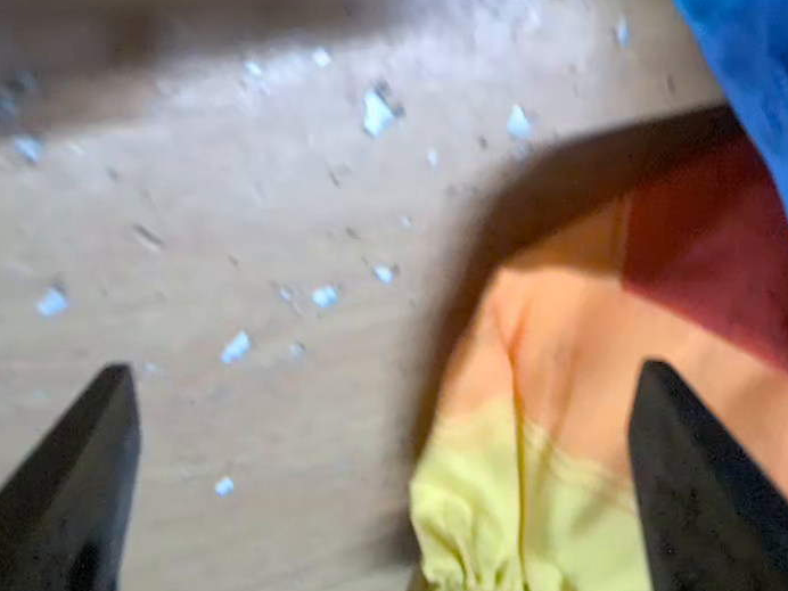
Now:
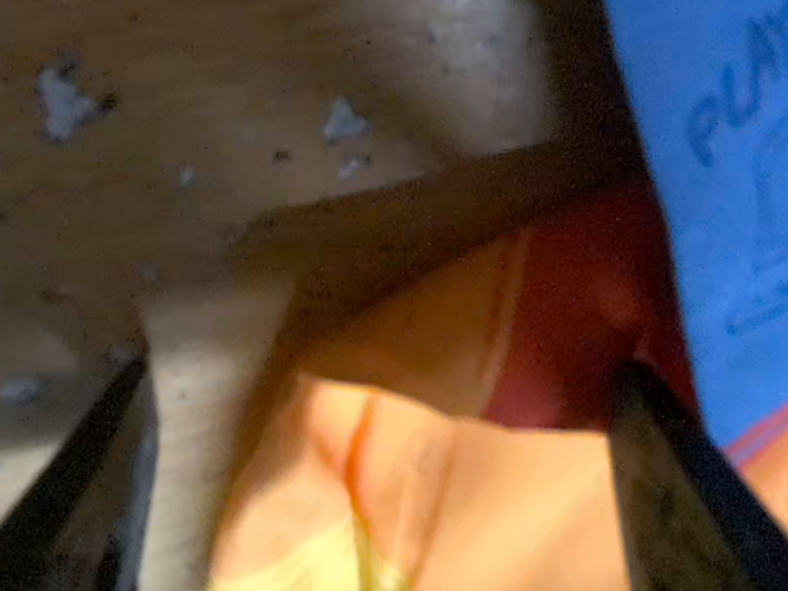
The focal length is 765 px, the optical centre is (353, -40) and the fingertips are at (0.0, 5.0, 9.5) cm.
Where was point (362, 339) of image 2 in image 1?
[530, 261]
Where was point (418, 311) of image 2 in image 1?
[567, 243]
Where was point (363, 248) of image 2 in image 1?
[525, 204]
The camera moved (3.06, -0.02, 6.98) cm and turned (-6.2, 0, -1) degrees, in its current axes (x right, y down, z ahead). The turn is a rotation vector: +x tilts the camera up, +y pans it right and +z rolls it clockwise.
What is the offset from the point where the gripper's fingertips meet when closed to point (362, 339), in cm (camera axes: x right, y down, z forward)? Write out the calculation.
In image 1: (530, 261)
Lens distortion: small
Corrected for the turn = (530, 261) rotated by (6.2, 0, 1) degrees = (519, 172)
Disparity in y = 172 - 339 = -167 px
Pixels from centre = 172 - (-40) = 212 px
Depth = (focal length * move down - pixels from centre * move ahead) / disparity = (765 * (-0.02) - 212 * 6.98) / (-167) = (-15.3 - 1479.76) / (-167) = -1495.06 / (-167) = 9.0 cm
Right of the camera ≈ 0.1 cm
Down from the camera ≈ 4.2 cm
Offset = (right, down, depth) - fingertips = (0.1, 4.2, 9.0) - (0.0, 5.0, 9.5) = (0.1, -0.8, -0.5) cm
If I closed now, would that point be between the fingertips? maybe
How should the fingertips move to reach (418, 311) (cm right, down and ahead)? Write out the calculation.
In image 1: (567, 243)
Lens distortion: small
Corrected for the turn = (567, 243) rotated by (6.2, 0, 1) degrees = (556, 156)
Disparity in y = 156 - 311 = -155 px
Pixels from centre = 156 - (-40) = 196 px
Depth = (focal length * move down - pixels from centre * move ahead) / disparity = (765 * (-0.02) - 196 * 6.98) / (-155) = (-15.3 - 1368.08) / (-155) = -1383.38 / (-155) = 8.9 cm
Right of the camera ≈ 0.8 cm
Down from the camera ≈ 3.8 cm
Offset = (right, down, depth) - fingertips = (0.8, 3.8, 8.9) - (0.0, 5.0, 9.5) = (0.8, -1.2, -0.6) cm
If I closed now, would that point be between the fingertips? maybe
